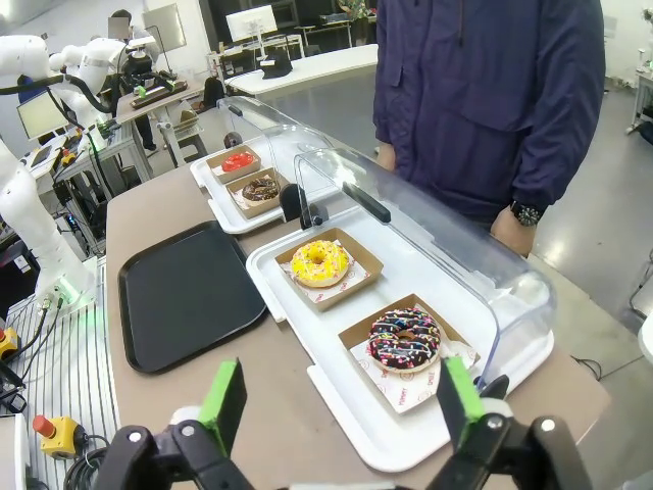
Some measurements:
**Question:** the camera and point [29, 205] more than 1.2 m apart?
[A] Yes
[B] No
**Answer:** B

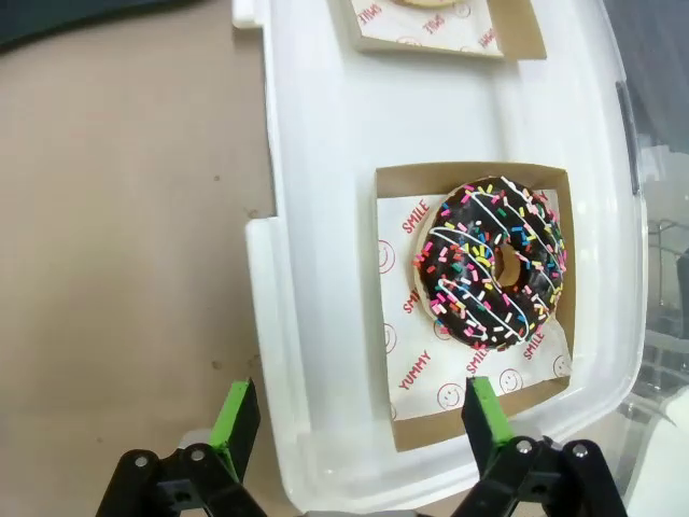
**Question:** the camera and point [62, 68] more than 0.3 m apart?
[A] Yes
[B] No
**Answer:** B

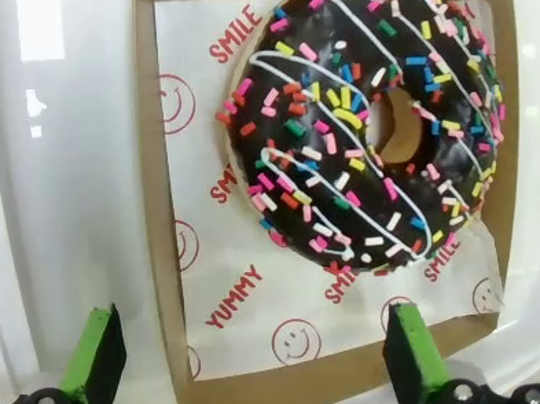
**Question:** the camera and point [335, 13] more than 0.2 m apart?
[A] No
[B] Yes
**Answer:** A

